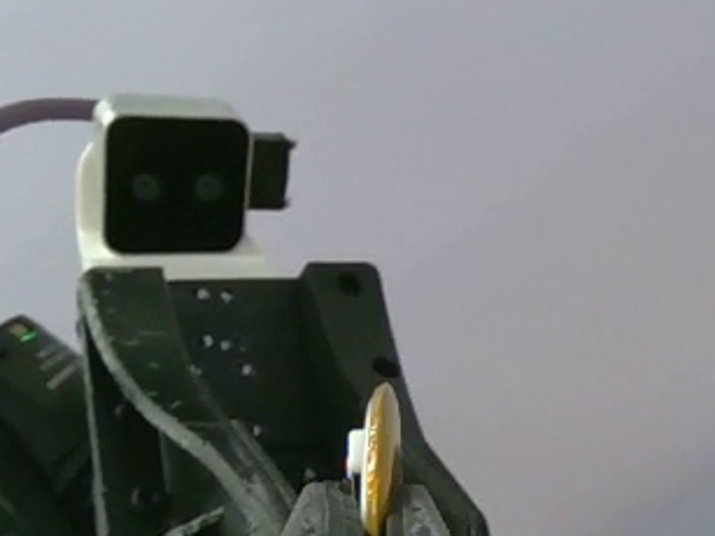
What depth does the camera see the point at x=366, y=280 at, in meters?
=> 0.288 meters.
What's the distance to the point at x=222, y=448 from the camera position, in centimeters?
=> 20.7 centimeters.
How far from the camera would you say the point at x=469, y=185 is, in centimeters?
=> 73.1 centimeters.
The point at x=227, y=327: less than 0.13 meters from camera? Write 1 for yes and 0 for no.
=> 0
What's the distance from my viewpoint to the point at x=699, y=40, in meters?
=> 0.733 meters.
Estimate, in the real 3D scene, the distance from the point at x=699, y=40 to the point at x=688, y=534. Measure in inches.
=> 14.6 inches.
